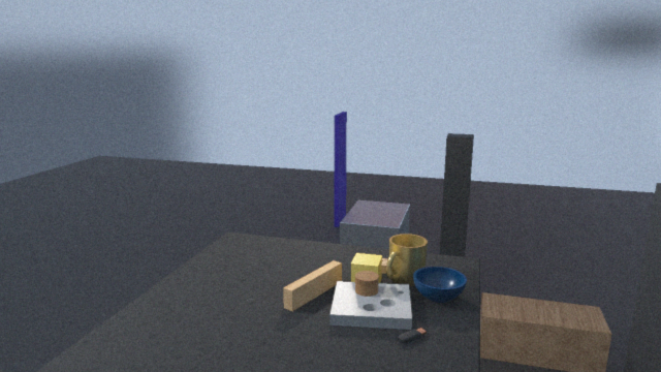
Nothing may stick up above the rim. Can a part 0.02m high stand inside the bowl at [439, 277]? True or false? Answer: True
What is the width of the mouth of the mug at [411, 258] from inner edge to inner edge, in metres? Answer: 0.06m
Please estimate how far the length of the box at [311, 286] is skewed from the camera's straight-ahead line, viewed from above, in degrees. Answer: 37 deg
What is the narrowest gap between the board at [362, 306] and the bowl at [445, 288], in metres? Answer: 0.01m
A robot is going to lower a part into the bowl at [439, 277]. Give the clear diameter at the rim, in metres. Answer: 0.08m
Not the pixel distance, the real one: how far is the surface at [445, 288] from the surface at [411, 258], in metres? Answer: 0.10m
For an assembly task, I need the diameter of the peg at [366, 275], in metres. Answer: 0.04m
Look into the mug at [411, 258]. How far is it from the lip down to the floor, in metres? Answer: 0.08m
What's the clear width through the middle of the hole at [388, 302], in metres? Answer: 0.03m
